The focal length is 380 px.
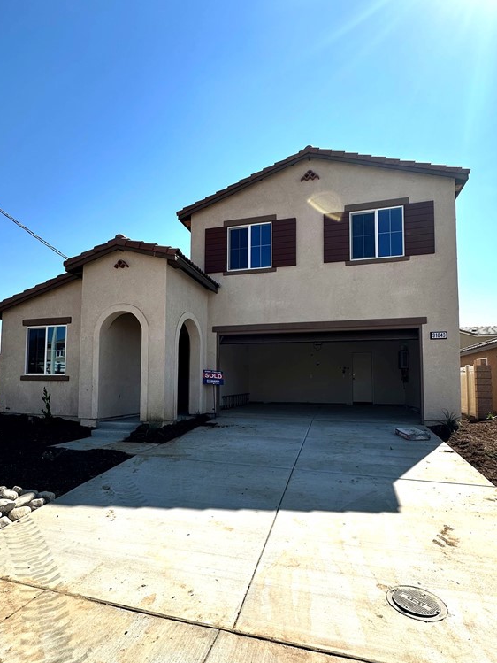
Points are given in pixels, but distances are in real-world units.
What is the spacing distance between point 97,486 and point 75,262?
6266 mm

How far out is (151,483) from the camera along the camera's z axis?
16.4 ft

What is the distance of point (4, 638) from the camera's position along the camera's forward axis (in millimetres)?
2114

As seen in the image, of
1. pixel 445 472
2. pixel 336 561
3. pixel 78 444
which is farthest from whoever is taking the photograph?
pixel 78 444

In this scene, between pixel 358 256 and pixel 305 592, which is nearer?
pixel 305 592

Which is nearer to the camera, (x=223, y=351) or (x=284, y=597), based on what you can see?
(x=284, y=597)

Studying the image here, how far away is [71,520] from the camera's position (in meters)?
3.88

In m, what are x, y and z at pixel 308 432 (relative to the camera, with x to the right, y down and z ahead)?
(1.41, 2.45, 8.96)

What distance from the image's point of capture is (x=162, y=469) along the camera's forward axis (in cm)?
561

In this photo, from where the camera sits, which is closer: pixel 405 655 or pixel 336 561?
pixel 405 655

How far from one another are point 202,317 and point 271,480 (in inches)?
264

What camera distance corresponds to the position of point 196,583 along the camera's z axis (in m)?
2.76

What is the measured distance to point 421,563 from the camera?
124 inches

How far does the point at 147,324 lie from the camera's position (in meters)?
8.78

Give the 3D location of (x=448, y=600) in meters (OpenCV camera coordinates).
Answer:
(1.45, 1.96, 2.64)

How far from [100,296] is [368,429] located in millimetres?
7453

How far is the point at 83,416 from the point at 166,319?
324cm

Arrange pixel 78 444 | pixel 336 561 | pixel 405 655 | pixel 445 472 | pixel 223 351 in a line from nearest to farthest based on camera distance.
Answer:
1. pixel 405 655
2. pixel 336 561
3. pixel 445 472
4. pixel 78 444
5. pixel 223 351

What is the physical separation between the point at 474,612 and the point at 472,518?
1878 millimetres

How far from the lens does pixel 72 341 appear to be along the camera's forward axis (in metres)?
10.1

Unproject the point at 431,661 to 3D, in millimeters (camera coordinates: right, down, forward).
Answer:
(1048, 1903, 2064)

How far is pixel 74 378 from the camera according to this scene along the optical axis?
9.87 meters

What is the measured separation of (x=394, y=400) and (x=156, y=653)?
16731 mm
